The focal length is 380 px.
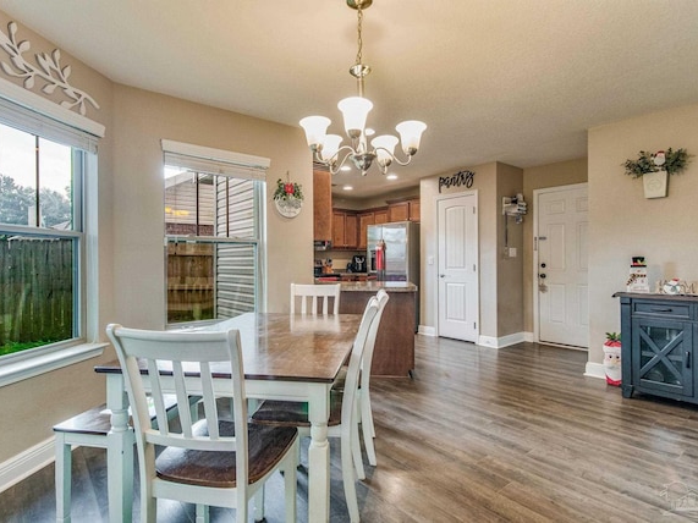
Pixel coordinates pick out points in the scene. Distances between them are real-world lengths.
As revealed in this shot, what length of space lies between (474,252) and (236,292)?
3.25 metres

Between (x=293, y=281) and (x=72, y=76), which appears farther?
(x=293, y=281)

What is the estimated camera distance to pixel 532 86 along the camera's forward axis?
2860mm

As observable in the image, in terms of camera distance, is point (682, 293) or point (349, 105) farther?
point (682, 293)

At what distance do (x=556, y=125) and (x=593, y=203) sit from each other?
84cm

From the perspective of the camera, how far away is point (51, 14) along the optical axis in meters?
1.97

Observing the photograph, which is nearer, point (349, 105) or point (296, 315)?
point (349, 105)

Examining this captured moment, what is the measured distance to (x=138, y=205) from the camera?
285 centimetres

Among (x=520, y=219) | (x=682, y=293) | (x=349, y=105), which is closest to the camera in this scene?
(x=349, y=105)

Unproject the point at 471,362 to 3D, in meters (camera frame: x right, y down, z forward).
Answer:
(1.35, 1.12, 4.31)

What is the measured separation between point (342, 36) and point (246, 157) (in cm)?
152

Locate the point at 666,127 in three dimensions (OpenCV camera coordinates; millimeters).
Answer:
(2723, -1148, 3376)

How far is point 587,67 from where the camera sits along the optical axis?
2.60 meters

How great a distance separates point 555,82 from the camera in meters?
2.81

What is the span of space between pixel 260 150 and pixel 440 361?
9.68ft

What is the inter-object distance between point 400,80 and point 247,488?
2.62m

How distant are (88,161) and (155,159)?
473mm

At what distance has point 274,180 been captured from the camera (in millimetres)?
3595

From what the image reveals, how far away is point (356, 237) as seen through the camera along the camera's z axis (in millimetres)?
7363

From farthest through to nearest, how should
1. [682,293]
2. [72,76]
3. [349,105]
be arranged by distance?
1. [682,293]
2. [72,76]
3. [349,105]

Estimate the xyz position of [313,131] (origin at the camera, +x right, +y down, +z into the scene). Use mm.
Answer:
(-205, -745, 2188)

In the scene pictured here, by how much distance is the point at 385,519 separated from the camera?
5.63 feet

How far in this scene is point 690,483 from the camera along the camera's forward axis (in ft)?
6.64
